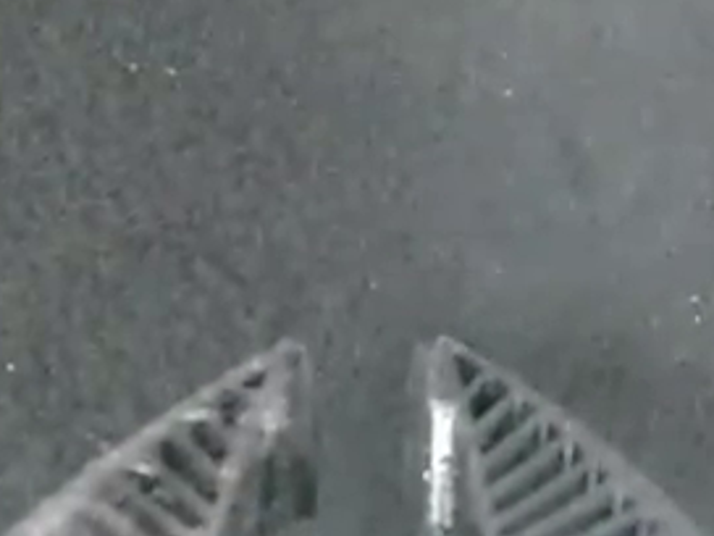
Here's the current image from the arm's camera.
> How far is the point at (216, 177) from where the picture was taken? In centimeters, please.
It's roughly 16.6 centimeters from the lens.
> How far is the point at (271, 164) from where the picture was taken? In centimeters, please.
It's roughly 16.8 centimeters from the lens.
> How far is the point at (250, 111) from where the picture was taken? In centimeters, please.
It's roughly 16.9 centimeters from the lens.
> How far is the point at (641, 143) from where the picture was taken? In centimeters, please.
It's roughly 17.9 centimeters from the lens.
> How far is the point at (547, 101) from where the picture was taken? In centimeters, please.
It's roughly 17.8 centimeters from the lens.
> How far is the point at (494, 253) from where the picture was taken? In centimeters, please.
It's roughly 17.1 centimeters from the lens.
